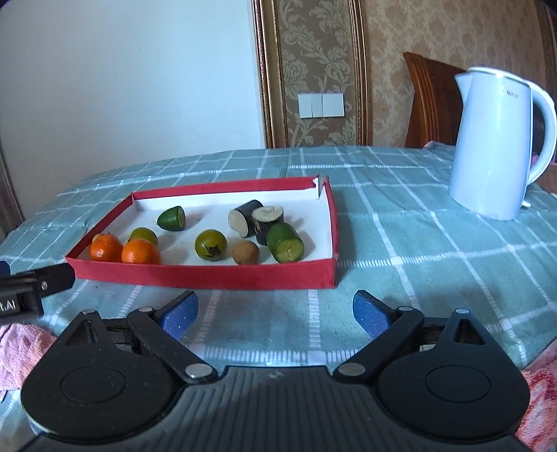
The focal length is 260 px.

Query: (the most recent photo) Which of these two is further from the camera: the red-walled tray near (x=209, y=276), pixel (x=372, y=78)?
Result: Pixel (x=372, y=78).
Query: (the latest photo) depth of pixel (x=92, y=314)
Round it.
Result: 8 cm.
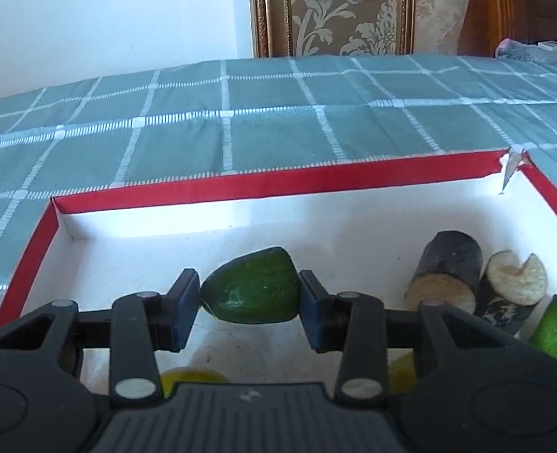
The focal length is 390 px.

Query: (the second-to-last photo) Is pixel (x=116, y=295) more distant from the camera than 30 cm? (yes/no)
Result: No.
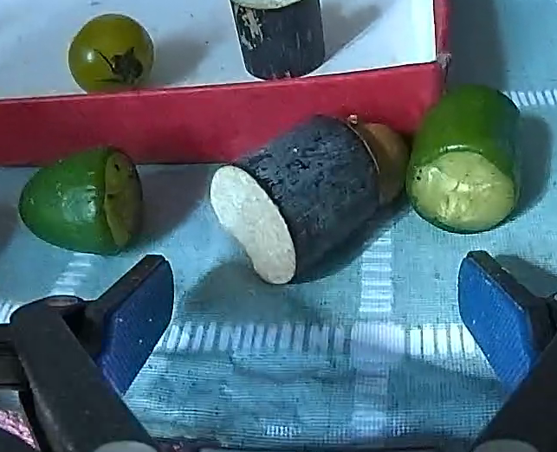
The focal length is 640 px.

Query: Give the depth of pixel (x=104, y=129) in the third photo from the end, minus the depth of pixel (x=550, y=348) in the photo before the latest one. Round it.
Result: 66 cm.
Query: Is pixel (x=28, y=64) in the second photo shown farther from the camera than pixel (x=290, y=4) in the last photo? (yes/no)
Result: Yes.
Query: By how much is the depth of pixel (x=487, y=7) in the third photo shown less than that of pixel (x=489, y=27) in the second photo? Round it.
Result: 52 cm.
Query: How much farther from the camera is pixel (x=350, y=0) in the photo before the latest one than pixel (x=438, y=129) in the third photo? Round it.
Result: 52 cm.
